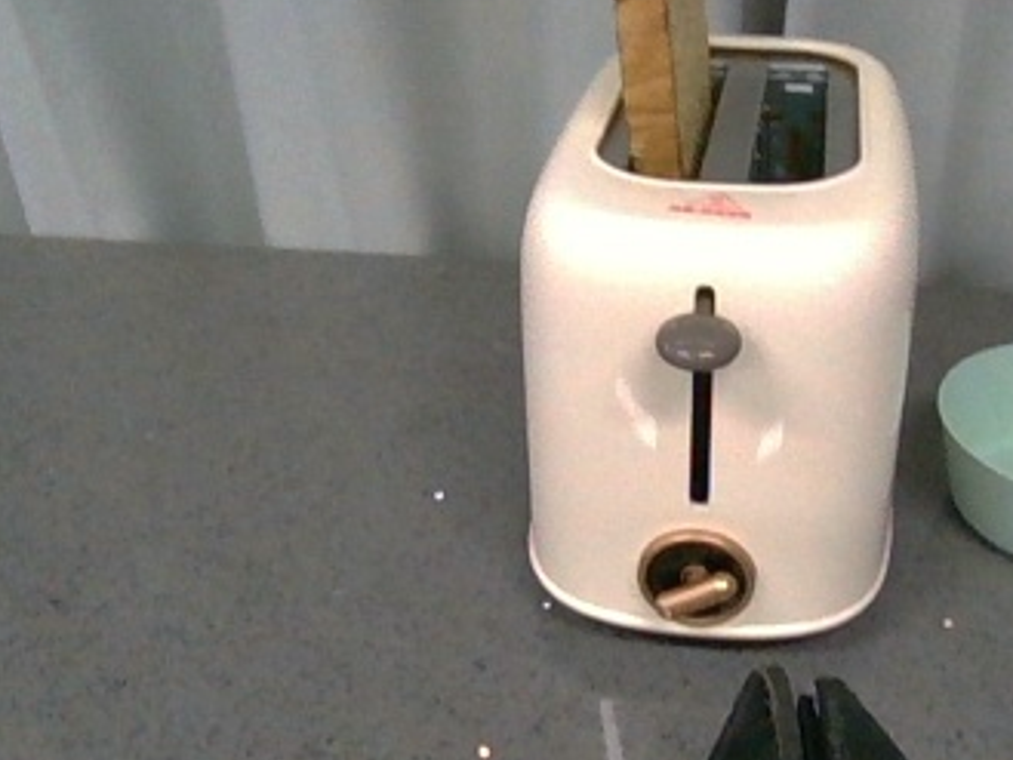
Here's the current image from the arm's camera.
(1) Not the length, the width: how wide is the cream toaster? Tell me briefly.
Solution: Close to 11.9 centimetres.
